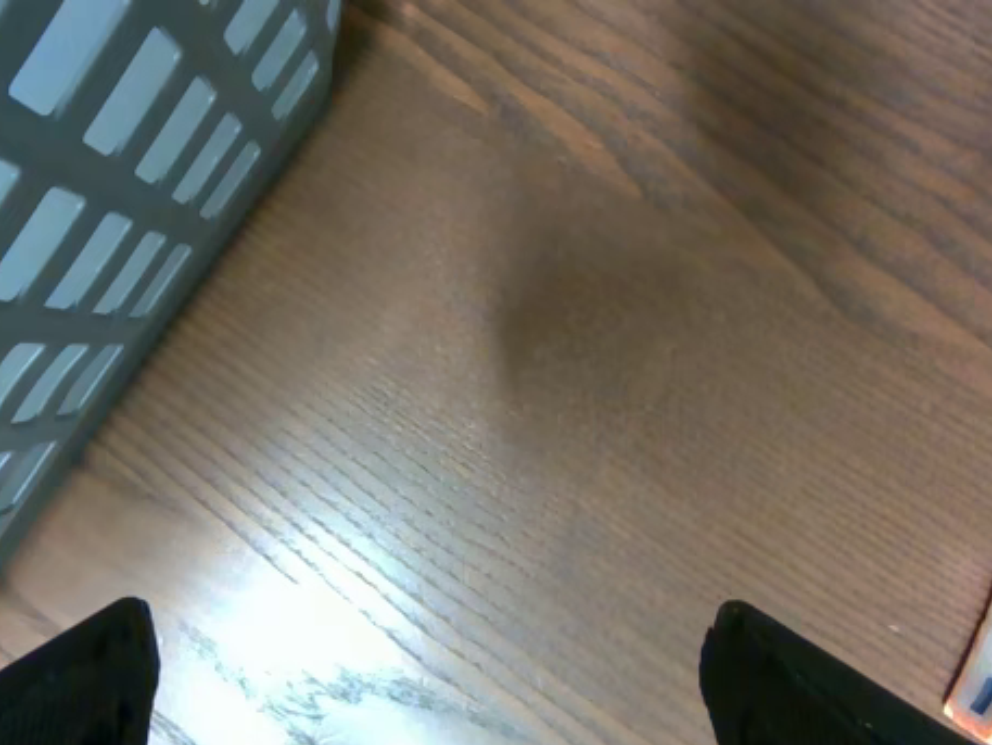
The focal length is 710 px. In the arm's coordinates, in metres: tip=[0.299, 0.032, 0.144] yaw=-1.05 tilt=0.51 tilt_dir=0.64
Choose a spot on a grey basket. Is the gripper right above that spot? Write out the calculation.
Grey basket: pixel (7, 155)
Going straight down, the gripper lands at: (449, 507)
Error right in the image ~ -0.071 m
Error up in the image ~ 0.075 m
Image right, in the arm's axes = (cos(yaw), sin(yaw)) = (cos(-1.05), sin(-1.05)) = (0.498, -0.867)
Image up, in the arm's axes = (-sin(yaw), cos(yaw)) = (0.867, 0.498)
Move = error right * image right + error up * image up = -0.071 * (0.498, -0.867) + 0.075 * (0.867, 0.498) = (0.030, 0.099) m
Goal = tip + move = (0.299, 0.032) + (0.030, 0.099) = (0.329, 0.131) m
Length of the move = sqrt(0.030**2 + 0.099**2) = 0.103 m
Lined up (within 0.02 m)? 0.103 >= 0.02, so no
